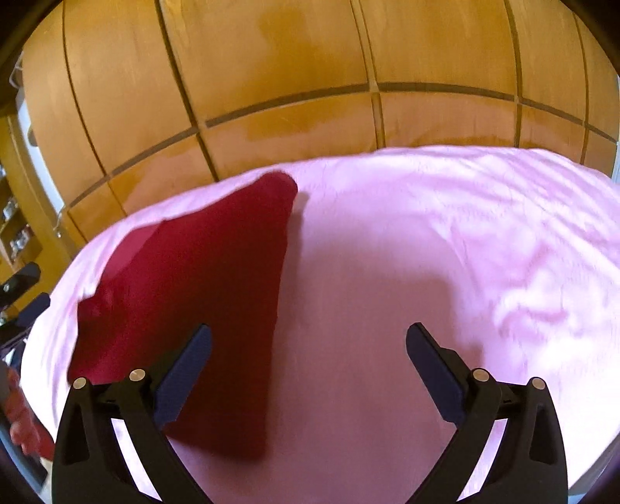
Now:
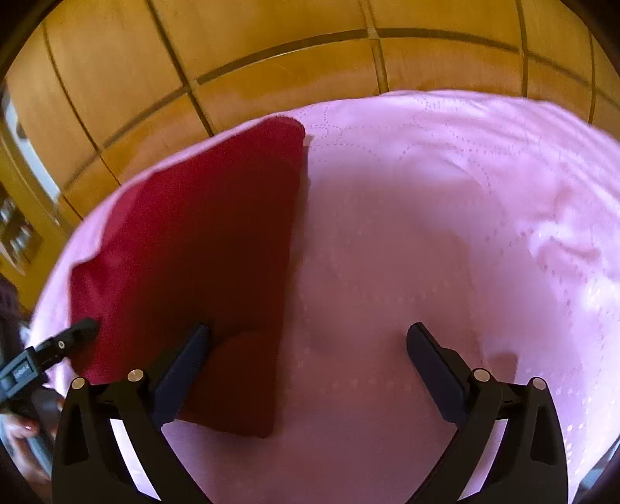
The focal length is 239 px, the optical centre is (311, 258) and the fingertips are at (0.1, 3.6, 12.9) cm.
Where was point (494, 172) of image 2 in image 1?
[473, 240]
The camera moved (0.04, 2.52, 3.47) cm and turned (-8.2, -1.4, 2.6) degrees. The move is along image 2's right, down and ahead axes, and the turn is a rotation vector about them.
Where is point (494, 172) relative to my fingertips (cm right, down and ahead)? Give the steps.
Match in image 1: (473, 240)
Lens distortion: too large to triangulate
Estimated depth ≈ 16.7 cm
Right of the camera ≈ 17.5 cm
Down from the camera ≈ -8.3 cm
From the fingertips = (right, down, depth) - fingertips = (17.5, -8.3, 16.7) - (0.1, 3.6, 12.9) = (17.4, -11.9, 3.8) cm
Would closing now pinch that exact spot? no
